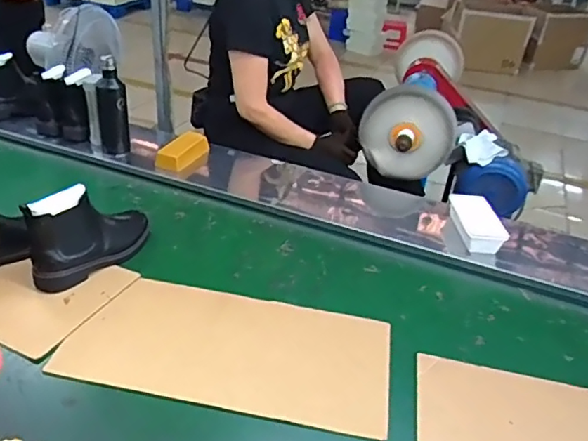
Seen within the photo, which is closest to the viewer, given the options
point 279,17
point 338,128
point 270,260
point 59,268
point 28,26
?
point 59,268

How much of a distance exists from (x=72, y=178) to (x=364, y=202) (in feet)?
2.73

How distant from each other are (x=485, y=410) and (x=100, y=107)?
1.09 metres

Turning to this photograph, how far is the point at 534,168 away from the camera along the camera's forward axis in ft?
6.48

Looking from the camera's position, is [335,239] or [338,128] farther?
[338,128]

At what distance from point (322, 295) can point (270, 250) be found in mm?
166

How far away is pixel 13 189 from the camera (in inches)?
60.33

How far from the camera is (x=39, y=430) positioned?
74.3 centimetres

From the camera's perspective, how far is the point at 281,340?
95.7 centimetres

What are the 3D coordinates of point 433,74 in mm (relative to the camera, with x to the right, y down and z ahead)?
(474, -497, 1880)

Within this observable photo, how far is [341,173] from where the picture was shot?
163.0 cm

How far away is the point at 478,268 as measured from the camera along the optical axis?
3.839 feet

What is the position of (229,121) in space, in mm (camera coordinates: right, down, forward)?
(-192, -296, 1628)

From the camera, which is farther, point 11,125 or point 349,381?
point 11,125

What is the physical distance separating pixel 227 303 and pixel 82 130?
27.93 inches

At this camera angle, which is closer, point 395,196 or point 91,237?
point 91,237

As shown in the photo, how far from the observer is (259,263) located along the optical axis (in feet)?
3.63

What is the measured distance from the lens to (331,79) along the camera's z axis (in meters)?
1.72

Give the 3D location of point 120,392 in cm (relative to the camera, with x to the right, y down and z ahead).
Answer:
(-25.6, 25.3, 80.3)

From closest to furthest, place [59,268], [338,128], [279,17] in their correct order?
1. [59,268]
2. [279,17]
3. [338,128]

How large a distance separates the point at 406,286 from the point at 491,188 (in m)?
0.96

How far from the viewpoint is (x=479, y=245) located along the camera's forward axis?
3.865 feet

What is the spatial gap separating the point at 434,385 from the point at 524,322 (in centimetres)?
26.5
